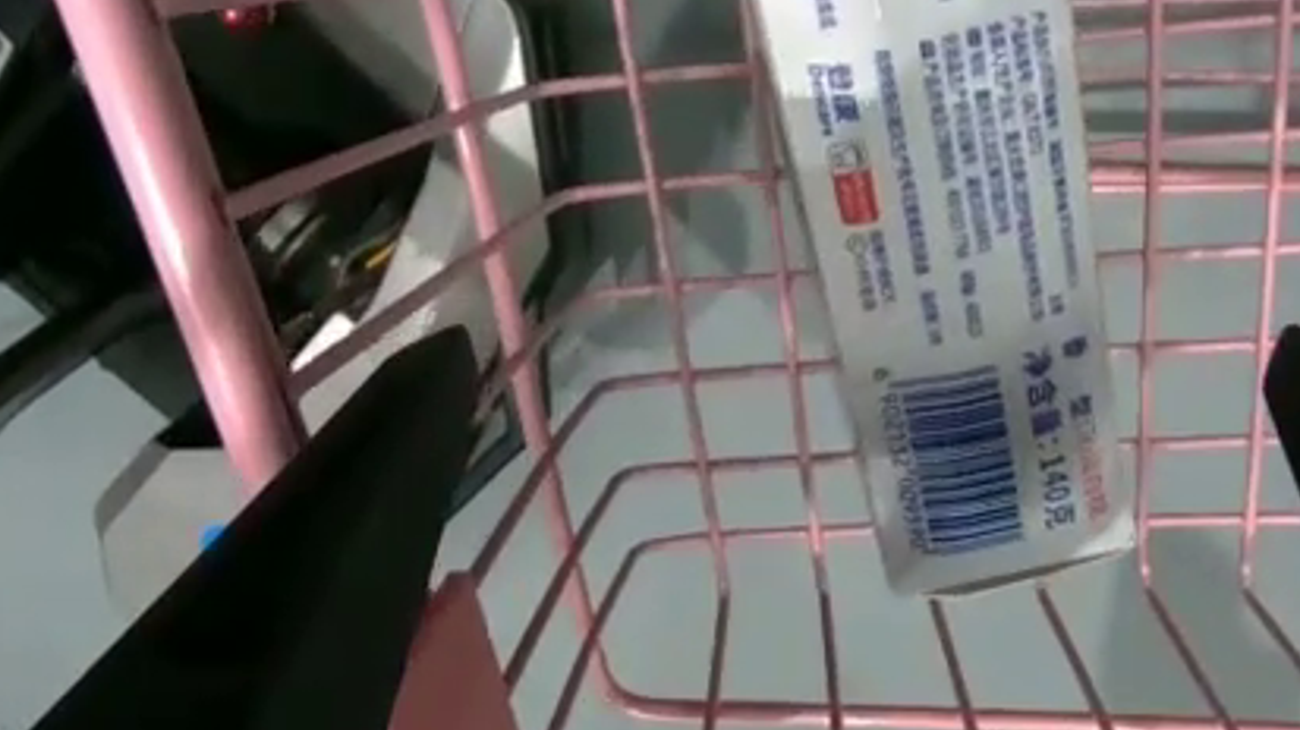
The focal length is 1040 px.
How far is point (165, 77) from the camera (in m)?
0.10
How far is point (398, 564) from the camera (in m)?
0.10
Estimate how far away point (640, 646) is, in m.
1.02
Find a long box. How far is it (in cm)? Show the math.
Location: (933, 180)
Edge pixels: (806, 221), (1086, 161)
Span in the image = √((1086 − 806)² + (221 − 161)²) = 286 px
Physical span ≈ 4.0 cm
Depth = focal length × physical span / span in the image = 1040 × 4.0 / 286 = 14.5 cm
